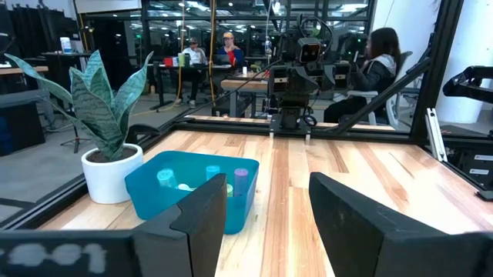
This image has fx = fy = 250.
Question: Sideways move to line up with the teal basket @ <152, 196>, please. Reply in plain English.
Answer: For the teal basket @ <152, 196>: 0.147 meters to the left.

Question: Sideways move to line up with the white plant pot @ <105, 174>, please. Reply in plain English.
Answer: For the white plant pot @ <105, 174>: 0.236 meters to the left.

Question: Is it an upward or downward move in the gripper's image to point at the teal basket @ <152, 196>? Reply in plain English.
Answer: Down, in its own frame.

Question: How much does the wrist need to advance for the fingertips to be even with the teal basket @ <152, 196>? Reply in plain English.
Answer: About 0.209 meters.

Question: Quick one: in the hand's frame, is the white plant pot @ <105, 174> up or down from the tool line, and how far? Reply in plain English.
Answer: For the arm to point straight at the white plant pot @ <105, 174>, its up/down shift in the tool frame is 0.127 meters down.

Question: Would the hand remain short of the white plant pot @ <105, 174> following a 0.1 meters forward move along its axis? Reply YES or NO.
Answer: YES

